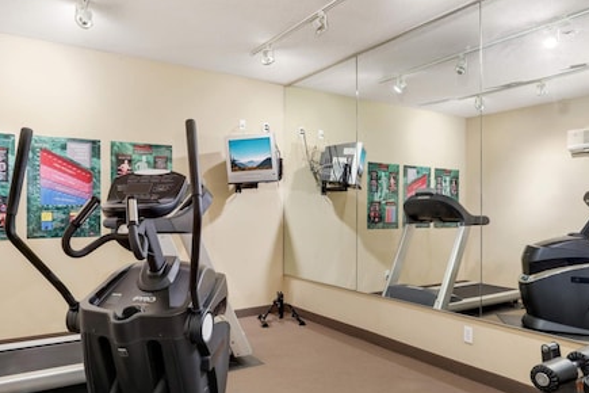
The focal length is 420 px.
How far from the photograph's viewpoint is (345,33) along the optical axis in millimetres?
3929

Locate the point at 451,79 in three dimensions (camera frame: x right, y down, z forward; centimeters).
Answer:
(158, -118, 440)

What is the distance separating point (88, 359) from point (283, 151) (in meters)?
3.74

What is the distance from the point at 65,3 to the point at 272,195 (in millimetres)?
2904

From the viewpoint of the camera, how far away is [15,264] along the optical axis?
3.74 metres

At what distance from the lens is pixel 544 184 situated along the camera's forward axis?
11.8 feet

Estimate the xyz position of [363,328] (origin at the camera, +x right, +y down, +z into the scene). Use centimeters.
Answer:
(69, 132, 422)

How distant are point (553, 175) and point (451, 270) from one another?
3.69 ft

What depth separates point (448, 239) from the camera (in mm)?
4056

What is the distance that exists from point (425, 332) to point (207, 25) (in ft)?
10.5

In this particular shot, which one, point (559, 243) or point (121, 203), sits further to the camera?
point (559, 243)

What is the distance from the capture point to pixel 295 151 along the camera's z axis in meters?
5.36

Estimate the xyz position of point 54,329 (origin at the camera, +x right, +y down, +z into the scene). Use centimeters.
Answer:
(-226, 126, 388)

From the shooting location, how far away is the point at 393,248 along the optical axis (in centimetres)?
459

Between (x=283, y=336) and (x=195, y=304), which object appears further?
(x=283, y=336)

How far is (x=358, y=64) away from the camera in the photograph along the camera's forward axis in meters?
4.56

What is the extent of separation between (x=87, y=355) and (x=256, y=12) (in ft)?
9.12

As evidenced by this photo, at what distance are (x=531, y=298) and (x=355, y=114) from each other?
102 inches

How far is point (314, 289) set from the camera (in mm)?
4920

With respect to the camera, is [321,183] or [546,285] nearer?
[546,285]

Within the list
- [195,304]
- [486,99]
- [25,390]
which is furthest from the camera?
[486,99]

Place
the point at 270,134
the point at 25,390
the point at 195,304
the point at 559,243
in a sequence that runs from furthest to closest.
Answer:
the point at 270,134, the point at 559,243, the point at 25,390, the point at 195,304

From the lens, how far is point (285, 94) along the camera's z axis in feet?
18.0
